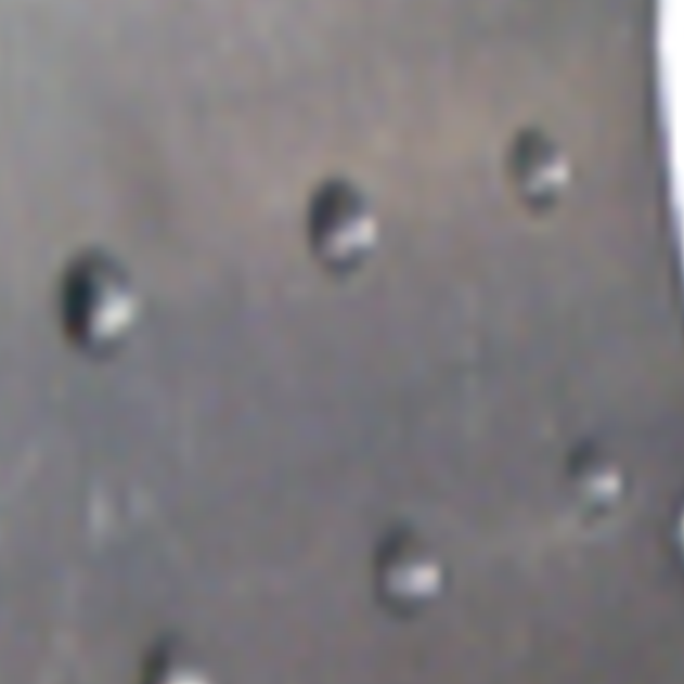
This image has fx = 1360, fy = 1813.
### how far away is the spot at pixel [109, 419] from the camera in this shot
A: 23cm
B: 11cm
B: 11cm

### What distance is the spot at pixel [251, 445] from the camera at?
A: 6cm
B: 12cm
B: 12cm

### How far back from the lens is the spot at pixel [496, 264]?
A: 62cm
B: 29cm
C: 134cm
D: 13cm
D: 13cm

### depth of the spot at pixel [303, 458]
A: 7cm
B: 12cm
B: 12cm

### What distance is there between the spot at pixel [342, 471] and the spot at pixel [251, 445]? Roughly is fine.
1cm

